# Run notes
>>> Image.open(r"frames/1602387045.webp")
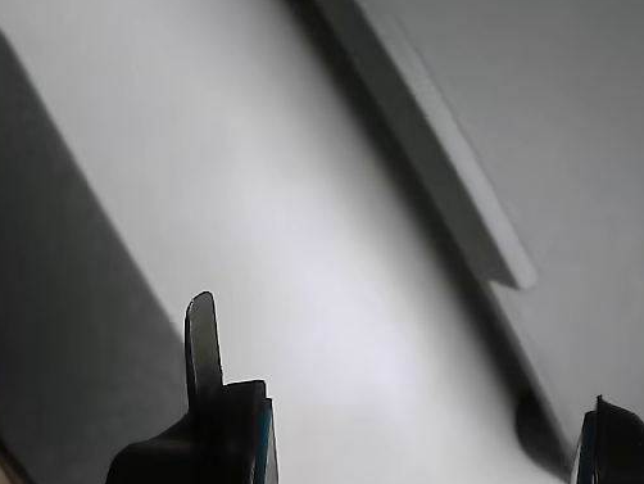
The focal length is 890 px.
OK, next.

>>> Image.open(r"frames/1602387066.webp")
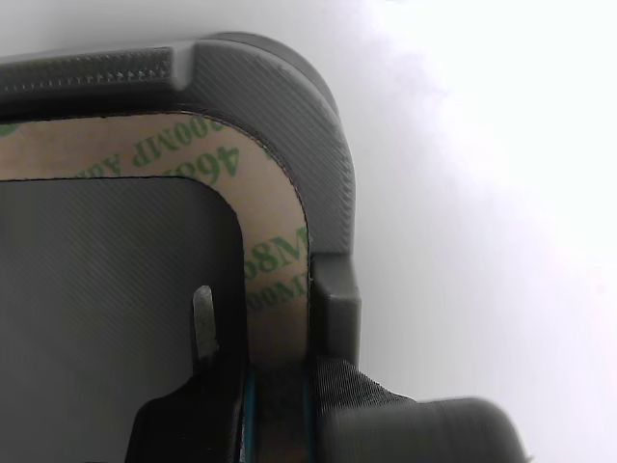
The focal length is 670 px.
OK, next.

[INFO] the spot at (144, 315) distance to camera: 14.1 cm
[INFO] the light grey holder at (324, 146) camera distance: 12.9 cm
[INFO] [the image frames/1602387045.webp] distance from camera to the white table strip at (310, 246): 27.1 cm
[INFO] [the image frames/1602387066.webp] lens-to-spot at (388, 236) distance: 19.3 cm
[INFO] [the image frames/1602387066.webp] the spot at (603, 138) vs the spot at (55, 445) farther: the spot at (603, 138)
